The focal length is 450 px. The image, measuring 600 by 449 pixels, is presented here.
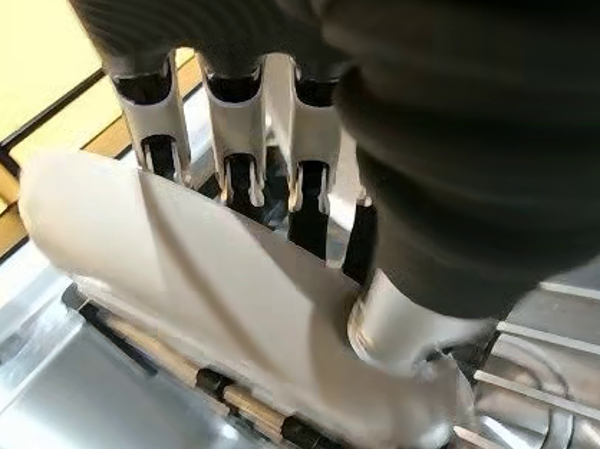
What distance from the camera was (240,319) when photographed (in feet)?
0.348

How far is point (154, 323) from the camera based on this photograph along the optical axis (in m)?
0.116

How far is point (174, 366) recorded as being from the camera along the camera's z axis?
9.78 inches

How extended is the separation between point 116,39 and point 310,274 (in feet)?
0.213

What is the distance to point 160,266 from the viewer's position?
0.108 meters

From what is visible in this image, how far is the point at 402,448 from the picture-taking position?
0.360ft

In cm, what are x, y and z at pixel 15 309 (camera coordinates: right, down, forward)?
(-21.2, 6.3, 31.3)

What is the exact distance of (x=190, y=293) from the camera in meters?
0.107

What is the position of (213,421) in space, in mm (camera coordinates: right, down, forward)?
(-88, 200, 432)

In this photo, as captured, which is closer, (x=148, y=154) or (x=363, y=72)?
(x=363, y=72)

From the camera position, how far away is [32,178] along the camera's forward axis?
0.403 feet

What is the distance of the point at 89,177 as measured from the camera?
11.7 cm

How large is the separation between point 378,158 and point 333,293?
0.053 m

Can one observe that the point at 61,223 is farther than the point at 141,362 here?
No

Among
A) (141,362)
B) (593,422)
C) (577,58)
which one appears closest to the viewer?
(577,58)

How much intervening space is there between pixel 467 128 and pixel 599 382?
8.63 inches

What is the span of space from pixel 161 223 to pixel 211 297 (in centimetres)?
2.2
